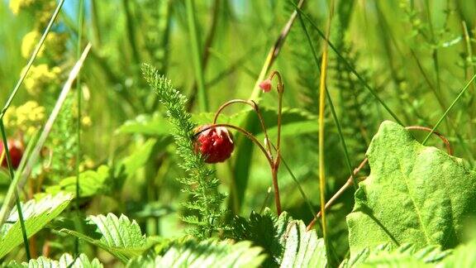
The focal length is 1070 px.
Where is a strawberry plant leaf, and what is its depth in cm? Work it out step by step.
Position in the image: (116, 236)
Opposite edges: (61, 229), (150, 245)
Span in the image = sqrt((150 - 61)**2 + (245 - 229)**2) = 90 px
True span ~ 2.9 cm
Depth = focal length * true span / span in the image = 1070 * 2.9 / 90 = 34.5 cm
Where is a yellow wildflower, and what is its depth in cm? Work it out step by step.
Position in the image: (25, 117)
Opposite edges: (4, 121), (44, 112)
Span in the image = sqrt((44 - 4)**2 + (121 - 112)**2) = 41 px
True span ~ 1.7 cm
Depth = focal length * true span / span in the image = 1070 * 1.7 / 41 = 44.4 cm
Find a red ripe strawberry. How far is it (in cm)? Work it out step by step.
Position in the image: (214, 144)
Opposite edges: (197, 137), (232, 151)
Span in the image = sqrt((232 - 197)**2 + (151 - 137)**2) = 38 px
True span ~ 1.3 cm
Depth = focal length * true span / span in the image = 1070 * 1.3 / 38 = 36.6 cm
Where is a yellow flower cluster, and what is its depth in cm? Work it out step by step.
Position in the image: (49, 43)
Opposite edges: (21, 44), (65, 45)
Span in the image = sqrt((65 - 21)**2 + (45 - 44)**2) = 44 px
True span ~ 1.9 cm
Depth = focal length * true span / span in the image = 1070 * 1.9 / 44 = 46.2 cm
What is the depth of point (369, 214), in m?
0.332
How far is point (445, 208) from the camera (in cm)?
32.8
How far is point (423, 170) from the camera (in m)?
0.328
